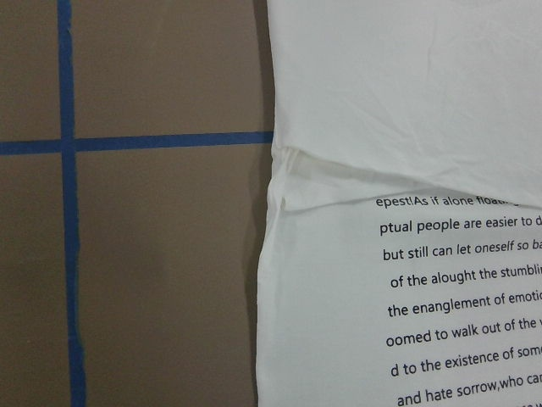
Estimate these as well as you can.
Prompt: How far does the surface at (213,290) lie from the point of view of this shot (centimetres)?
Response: 29.1

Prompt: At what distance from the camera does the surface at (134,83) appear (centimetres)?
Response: 30.5

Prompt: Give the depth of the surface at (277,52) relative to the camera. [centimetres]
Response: 33.6

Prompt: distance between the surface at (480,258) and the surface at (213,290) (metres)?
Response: 0.231

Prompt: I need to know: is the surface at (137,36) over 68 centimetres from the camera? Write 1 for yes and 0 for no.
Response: 0

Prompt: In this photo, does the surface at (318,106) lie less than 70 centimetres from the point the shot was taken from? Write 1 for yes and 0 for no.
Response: 1

